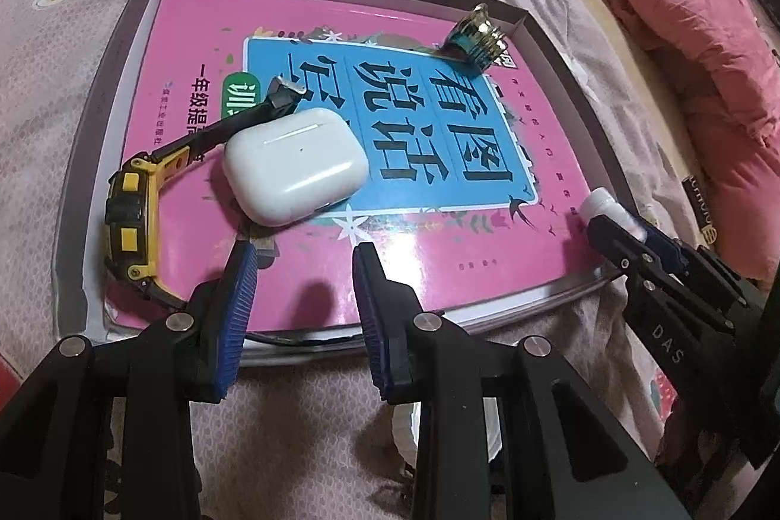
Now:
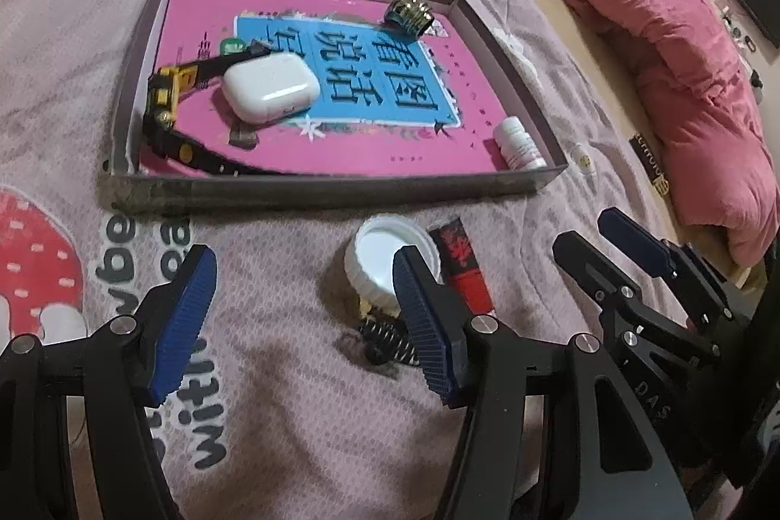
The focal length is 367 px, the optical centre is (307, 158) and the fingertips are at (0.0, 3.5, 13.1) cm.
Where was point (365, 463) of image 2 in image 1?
out of view
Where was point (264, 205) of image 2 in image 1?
[286, 363]
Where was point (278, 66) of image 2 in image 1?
[306, 136]
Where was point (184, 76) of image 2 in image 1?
[167, 165]
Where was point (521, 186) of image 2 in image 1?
[602, 285]
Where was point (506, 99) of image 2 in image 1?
[585, 157]
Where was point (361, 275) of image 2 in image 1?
[409, 442]
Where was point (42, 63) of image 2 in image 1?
out of view
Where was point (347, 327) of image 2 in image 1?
[386, 480]
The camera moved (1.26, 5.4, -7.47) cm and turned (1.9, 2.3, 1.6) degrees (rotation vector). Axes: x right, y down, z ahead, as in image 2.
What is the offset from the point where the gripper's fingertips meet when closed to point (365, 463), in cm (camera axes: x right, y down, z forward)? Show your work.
Match in image 1: out of view, so can't triangulate
Estimated depth ≈ 13.7 cm
Right of the camera ≈ 3.0 cm
Down from the camera ≈ 15.5 cm
Offset = (right, down, depth) - fingertips = (3.0, 15.5, 13.7) - (0.0, 3.5, 13.1) = (3.0, 12.0, 0.6) cm
Would the fingertips close on that exact spot? no
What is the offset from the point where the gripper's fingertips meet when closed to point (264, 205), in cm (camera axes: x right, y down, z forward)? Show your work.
Match in image 1: (286, 363)
Lens distortion: too large to triangulate
Estimated depth ≈ 19.2 cm
Right of the camera = (x - centre x) * depth / focal length = (264 - 307) * 19.2 / 367 = -2.2 cm
Down from the camera = (y - centre y) * depth / focal length = (205 - 158) * 19.2 / 367 = 2.5 cm
Offset = (right, down, depth) - fingertips = (-2.2, 2.5, 19.2) - (0.0, 3.5, 13.1) = (-2.2, -1.0, 6.1) cm
Would the fingertips close on that exact spot? no
